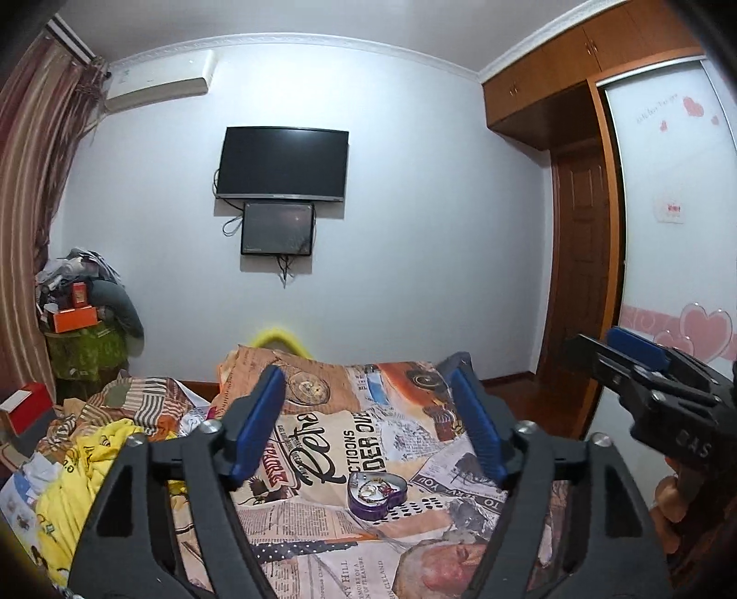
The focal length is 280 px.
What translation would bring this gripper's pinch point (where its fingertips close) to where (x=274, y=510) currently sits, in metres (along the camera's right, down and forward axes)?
(-0.136, 0.275, 0.176)

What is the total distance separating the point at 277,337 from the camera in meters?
1.56

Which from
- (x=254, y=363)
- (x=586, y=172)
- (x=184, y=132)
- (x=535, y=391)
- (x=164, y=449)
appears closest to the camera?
(x=164, y=449)

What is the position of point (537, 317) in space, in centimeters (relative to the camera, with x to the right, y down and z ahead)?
(145.2, 17.2, 213.2)

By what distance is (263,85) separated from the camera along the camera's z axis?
1322mm

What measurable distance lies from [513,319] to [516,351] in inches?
11.80

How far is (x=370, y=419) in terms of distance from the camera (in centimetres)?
62.9

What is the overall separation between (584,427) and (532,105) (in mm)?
1889

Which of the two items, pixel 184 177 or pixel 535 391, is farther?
pixel 535 391

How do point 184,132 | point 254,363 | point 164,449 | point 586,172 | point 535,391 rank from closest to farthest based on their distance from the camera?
1. point 164,449
2. point 254,363
3. point 184,132
4. point 586,172
5. point 535,391

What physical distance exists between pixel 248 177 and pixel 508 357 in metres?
2.28

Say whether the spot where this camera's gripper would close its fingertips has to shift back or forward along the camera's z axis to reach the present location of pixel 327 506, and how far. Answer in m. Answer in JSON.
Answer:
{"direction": "forward", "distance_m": 0.224}

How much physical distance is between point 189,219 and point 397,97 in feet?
5.03

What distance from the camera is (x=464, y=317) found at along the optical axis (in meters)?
1.92

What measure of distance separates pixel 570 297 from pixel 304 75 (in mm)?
2478

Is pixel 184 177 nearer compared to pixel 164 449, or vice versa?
pixel 164 449

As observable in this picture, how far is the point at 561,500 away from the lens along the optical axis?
1.015ft

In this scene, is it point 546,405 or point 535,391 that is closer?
point 546,405

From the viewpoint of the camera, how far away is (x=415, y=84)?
1.57m

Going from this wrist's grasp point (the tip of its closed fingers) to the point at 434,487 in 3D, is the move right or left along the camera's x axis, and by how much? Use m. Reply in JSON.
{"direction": "right", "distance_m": 0.117}

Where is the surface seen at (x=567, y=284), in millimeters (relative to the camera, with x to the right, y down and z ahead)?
(1561, -100, 1827)

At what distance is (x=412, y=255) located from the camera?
1.74 m

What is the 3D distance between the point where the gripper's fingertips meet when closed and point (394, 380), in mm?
880

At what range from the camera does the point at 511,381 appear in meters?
2.17

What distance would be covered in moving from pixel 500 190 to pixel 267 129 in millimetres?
1650

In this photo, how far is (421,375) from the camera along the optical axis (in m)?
1.00

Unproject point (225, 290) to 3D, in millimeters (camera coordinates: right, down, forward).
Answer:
(-822, -41, 1471)
